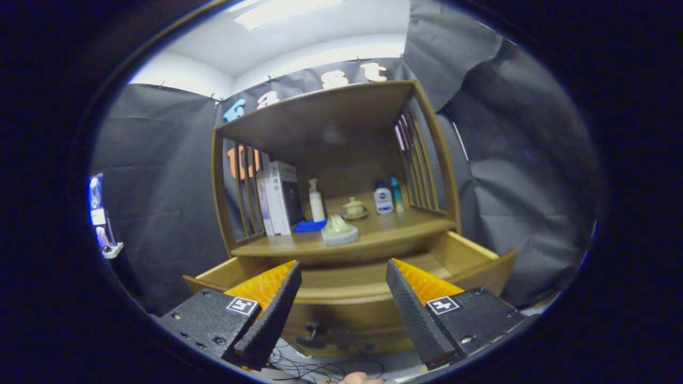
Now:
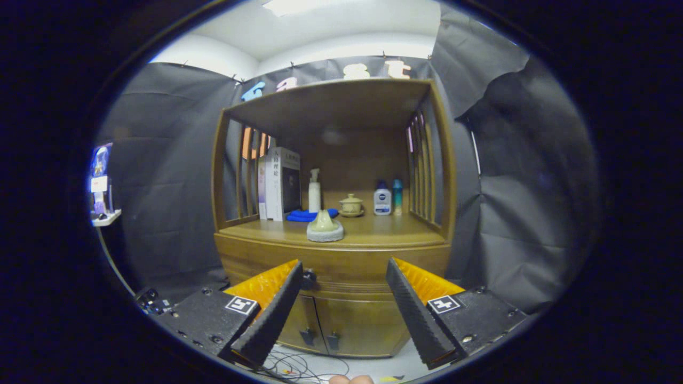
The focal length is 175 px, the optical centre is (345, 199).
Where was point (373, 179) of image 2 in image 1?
[370, 180]
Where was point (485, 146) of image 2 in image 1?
[468, 133]
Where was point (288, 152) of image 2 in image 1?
[285, 166]
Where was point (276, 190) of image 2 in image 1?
[279, 204]
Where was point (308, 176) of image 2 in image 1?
[307, 187]
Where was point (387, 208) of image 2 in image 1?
[389, 205]
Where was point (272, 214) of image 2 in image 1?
[279, 228]
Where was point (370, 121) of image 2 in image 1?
[358, 125]
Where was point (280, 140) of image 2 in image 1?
[273, 155]
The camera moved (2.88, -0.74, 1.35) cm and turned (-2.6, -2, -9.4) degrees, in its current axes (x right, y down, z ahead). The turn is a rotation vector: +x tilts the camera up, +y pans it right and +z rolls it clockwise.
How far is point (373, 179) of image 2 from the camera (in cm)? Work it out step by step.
Match in image 1: (370, 180)
Lens distortion: small
With the camera's turn undone = (370, 180) rotated by (2.6, 2, 9.4) degrees = (380, 177)
Parallax in x = 380 - 373 = 7 px, too small to triangulate
Depth by eye ≈ 63.7 cm
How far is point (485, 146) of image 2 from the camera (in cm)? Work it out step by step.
Match in image 1: (468, 133)
Lens distortion: too large to triangulate
Depth by eye ≈ 70.4 cm
